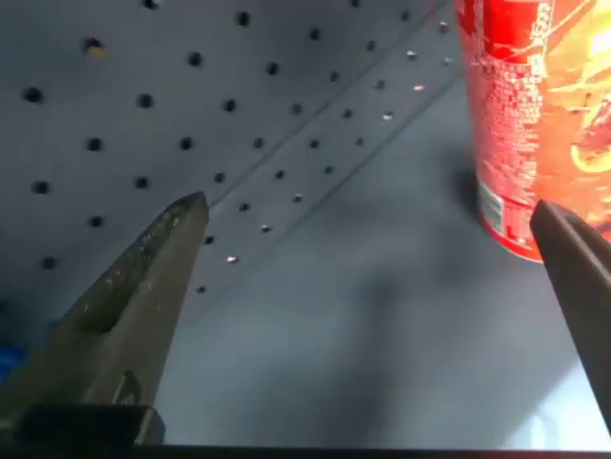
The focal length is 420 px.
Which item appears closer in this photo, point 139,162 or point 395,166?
point 139,162

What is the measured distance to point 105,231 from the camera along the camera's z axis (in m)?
0.186

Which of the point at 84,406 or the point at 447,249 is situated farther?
the point at 447,249

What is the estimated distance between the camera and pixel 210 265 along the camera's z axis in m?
0.231

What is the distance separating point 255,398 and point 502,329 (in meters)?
0.127

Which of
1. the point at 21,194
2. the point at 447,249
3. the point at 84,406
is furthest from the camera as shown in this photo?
the point at 447,249

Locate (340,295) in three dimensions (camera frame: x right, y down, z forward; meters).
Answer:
(0.019, 0.036, 0.227)

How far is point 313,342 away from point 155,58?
0.489 feet

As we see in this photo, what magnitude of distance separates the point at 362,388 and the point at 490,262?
0.297 ft

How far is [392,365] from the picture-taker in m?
0.197

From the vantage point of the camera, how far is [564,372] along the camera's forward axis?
0.169m

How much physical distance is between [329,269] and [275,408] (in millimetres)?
78

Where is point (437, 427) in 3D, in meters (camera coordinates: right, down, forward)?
(0.058, 0.087, 0.176)

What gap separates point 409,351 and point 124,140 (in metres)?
0.156

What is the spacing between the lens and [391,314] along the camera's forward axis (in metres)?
0.211

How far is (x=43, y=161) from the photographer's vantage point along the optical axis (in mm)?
157

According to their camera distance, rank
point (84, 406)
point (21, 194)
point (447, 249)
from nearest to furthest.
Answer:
point (84, 406) < point (21, 194) < point (447, 249)

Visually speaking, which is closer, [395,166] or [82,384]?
[82,384]

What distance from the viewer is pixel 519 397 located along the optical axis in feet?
0.560

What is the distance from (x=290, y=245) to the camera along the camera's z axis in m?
0.250

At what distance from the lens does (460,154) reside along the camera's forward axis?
243 millimetres

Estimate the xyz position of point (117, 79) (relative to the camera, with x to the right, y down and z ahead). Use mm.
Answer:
(-67, -54, 154)

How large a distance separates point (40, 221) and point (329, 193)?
0.147 metres
